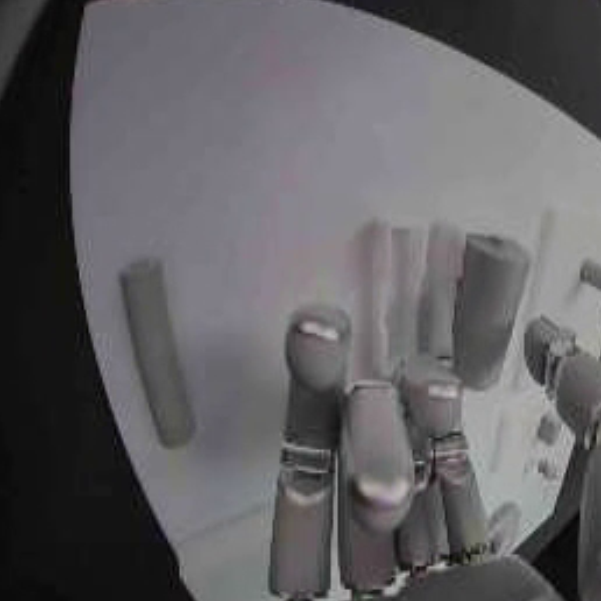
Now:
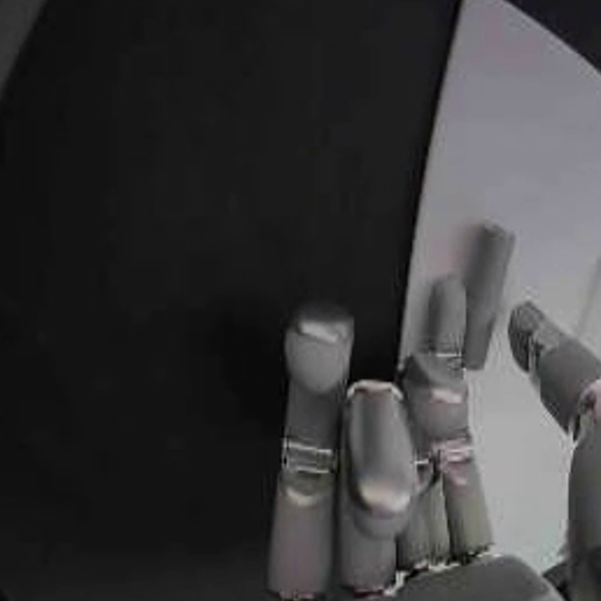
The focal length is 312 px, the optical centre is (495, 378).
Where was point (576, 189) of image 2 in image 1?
[285, 154]
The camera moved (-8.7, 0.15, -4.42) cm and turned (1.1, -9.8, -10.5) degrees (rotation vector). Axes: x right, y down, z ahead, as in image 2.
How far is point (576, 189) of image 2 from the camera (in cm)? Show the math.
Match in image 1: (285, 154)
Lens distortion: too large to triangulate
Estimated depth ≈ 14.2 cm
